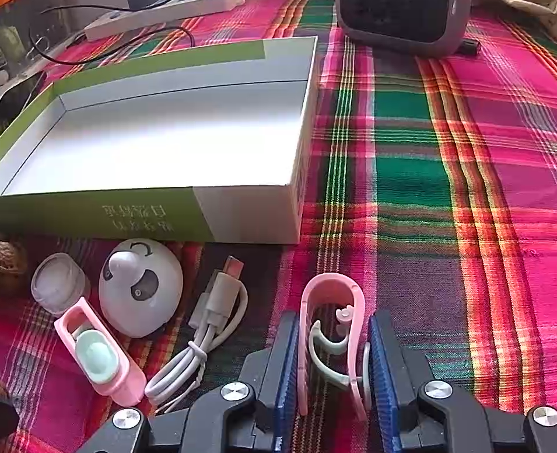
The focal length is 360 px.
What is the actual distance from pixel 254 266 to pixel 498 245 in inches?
4.27

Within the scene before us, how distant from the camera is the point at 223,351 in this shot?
0.128 meters

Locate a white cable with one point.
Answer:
(212, 337)

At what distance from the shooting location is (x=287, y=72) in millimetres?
233

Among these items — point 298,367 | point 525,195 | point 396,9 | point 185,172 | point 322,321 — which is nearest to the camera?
point 298,367

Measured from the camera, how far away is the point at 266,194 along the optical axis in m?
0.130

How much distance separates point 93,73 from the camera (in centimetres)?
25.8

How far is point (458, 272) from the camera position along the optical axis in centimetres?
13.3

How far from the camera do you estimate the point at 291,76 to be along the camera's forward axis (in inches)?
9.24

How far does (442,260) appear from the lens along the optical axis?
0.138 meters

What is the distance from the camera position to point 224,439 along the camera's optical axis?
6.5 cm

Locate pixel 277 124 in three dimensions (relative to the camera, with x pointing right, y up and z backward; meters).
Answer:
(-0.001, 0.061, -0.210)

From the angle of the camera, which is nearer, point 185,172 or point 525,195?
point 525,195

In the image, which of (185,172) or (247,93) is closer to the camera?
(185,172)

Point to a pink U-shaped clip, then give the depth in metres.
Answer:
(334,280), 0.123 metres

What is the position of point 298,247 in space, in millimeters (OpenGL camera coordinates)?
(8, -9, -152)

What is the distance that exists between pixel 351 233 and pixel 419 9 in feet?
0.662

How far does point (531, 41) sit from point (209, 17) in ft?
1.307

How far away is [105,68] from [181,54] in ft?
0.247
